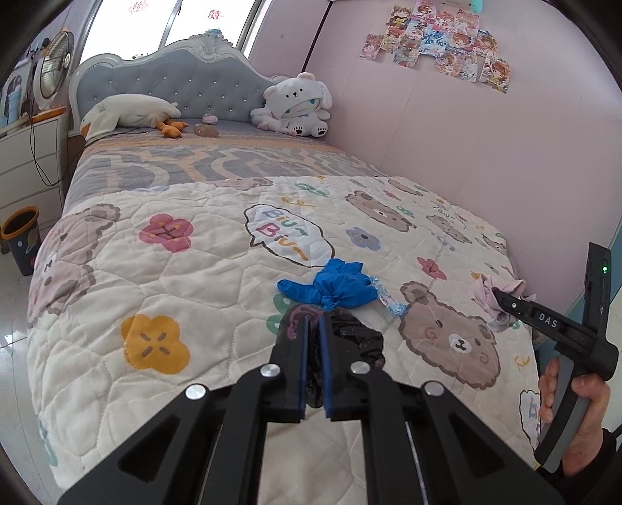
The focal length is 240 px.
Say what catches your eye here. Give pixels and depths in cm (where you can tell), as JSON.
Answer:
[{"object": "waste bin", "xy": [21, 243]}, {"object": "crumpled black plastic bag", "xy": [358, 342]}, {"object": "small clear-blue wrapper", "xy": [389, 301]}, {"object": "knotted blue glove", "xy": [336, 289], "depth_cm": 30.2}, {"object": "fan", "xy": [55, 70]}]

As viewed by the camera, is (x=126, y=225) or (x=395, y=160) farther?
(x=395, y=160)

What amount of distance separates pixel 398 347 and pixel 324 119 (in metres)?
2.124

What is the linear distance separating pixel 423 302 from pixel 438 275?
0.153 metres

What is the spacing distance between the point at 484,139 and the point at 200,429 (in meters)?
1.795

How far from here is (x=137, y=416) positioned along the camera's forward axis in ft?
0.368

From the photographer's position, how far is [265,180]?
2.012 ft

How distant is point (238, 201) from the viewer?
1.473 feet

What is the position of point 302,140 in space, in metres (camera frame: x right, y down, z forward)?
(-0.068, -0.982, 1.707)

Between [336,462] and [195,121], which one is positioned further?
[195,121]

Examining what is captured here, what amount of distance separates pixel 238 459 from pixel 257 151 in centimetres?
114.9

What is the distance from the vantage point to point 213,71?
124.9 centimetres

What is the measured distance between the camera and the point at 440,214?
1.049 m

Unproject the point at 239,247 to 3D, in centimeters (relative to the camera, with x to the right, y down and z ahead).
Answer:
(-10.4, -2.5, 33.5)

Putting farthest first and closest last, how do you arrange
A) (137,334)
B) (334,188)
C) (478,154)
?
(478,154) > (334,188) > (137,334)

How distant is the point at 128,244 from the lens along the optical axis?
242 mm

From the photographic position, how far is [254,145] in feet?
3.647

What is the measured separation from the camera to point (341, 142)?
6.117ft
